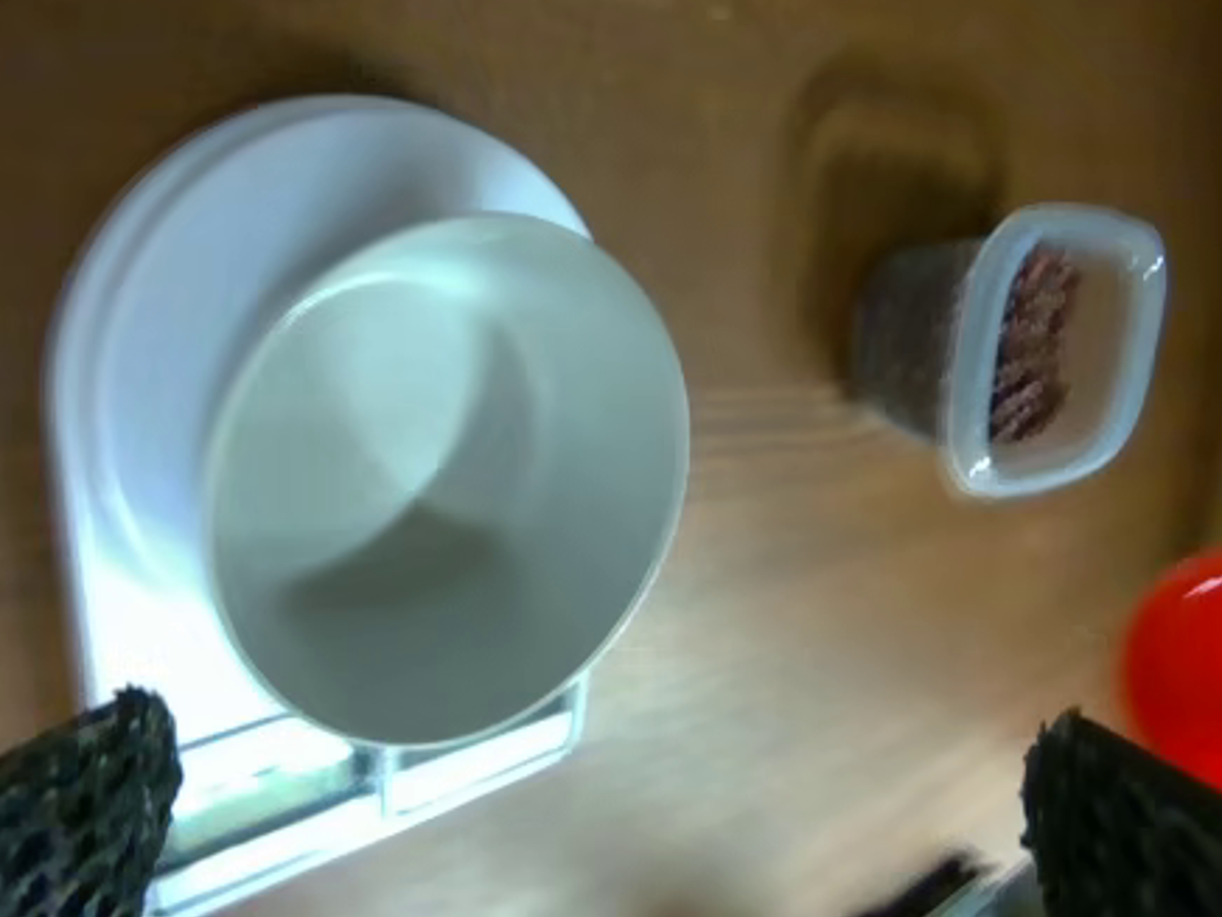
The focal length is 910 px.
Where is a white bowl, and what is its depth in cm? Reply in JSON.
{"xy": [452, 447], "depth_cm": 24.4}
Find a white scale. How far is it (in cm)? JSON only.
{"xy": [315, 172], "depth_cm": 20.6}
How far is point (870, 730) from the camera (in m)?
0.501
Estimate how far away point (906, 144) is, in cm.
40.5
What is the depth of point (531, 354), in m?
0.249
